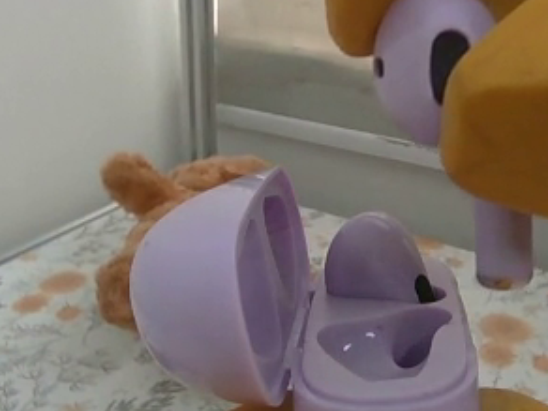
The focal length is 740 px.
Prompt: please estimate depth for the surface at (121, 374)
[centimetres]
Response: Roughly 58.5 cm from the viewpoint.

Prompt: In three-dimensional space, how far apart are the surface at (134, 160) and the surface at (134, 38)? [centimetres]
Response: It comes to 29.6 cm.

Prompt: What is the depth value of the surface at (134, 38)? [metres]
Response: The surface at (134, 38) sits about 0.900 m away.

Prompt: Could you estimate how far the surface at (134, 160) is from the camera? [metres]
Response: Somewhere near 0.656 m.

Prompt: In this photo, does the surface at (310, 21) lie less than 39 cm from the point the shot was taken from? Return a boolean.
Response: false

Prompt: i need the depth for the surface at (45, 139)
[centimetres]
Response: 83.1 cm from the camera.

